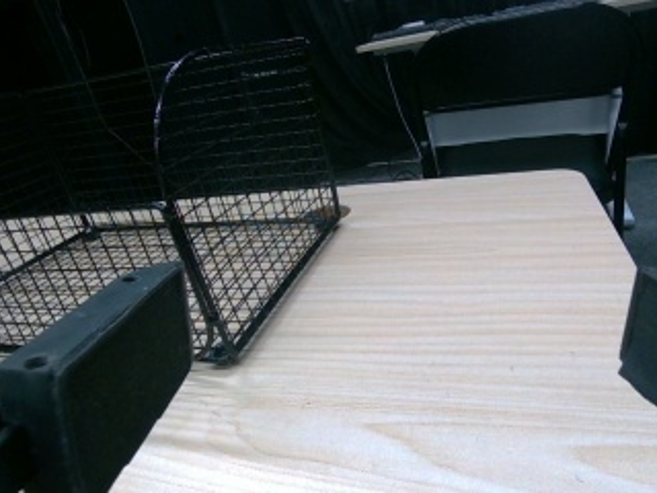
For this image, determine the depth of the surface at (477, 153).
54.0 inches

Depth reading at the surface at (588, 74)?
33.2 inches

Which is more close to camera, the surface at (315, 348) or the surface at (378, 31)?
the surface at (315, 348)

